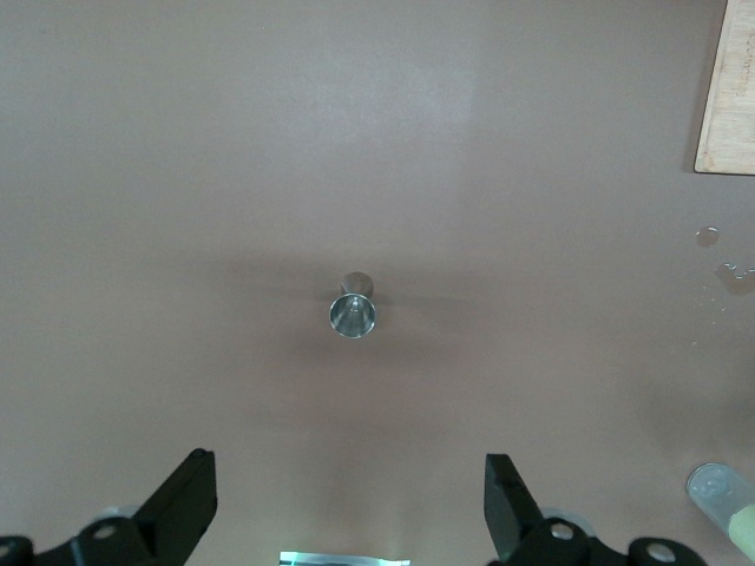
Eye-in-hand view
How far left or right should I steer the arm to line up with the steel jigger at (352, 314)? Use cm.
2.2 to the left
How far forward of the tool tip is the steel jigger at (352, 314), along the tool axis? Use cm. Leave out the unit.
32.0
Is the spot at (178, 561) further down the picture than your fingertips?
yes
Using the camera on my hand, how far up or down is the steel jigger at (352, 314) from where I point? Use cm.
0.6 up
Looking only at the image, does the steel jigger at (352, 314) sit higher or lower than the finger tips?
higher
